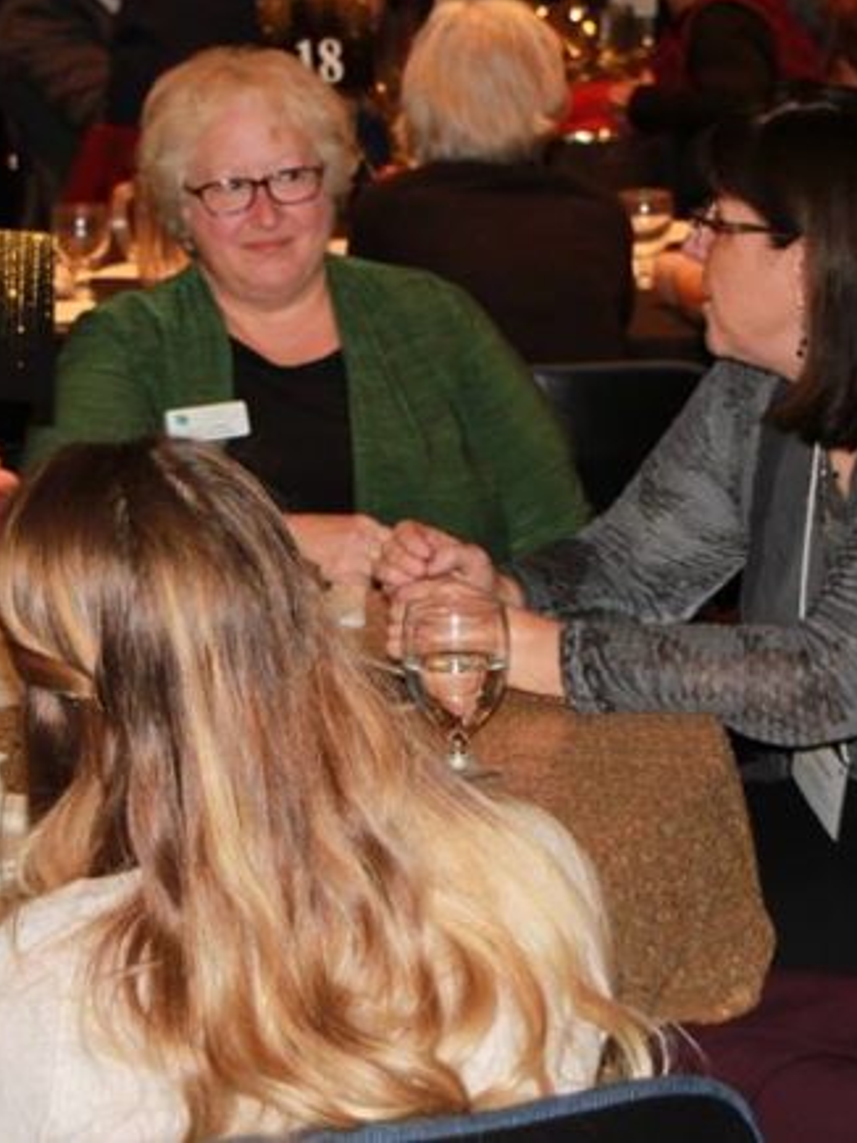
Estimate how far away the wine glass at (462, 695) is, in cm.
443.5
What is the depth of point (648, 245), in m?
10.52
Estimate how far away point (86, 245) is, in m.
9.79
